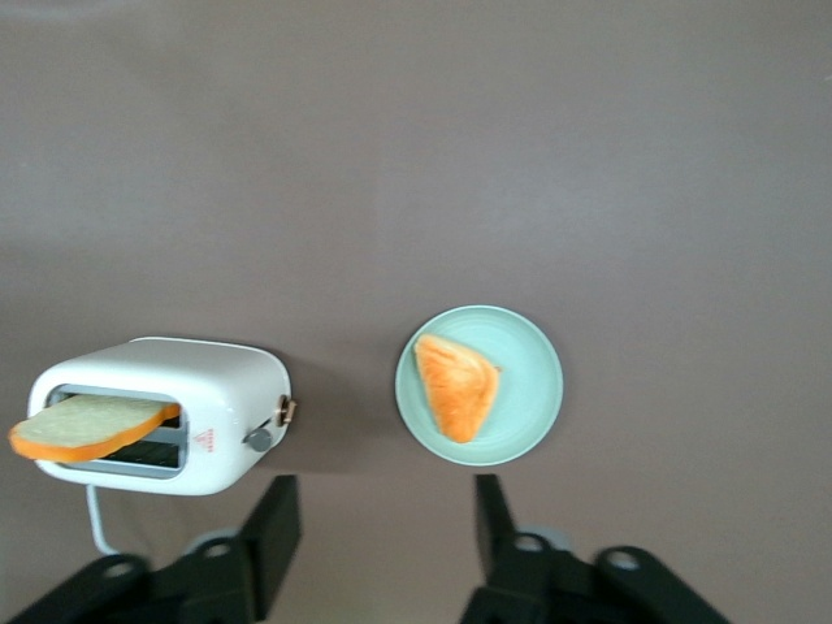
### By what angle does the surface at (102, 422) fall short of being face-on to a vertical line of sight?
82°

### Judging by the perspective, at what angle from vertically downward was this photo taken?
7°

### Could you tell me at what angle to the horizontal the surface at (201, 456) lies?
2°

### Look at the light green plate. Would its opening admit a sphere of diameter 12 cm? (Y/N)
Y

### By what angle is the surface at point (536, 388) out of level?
11°

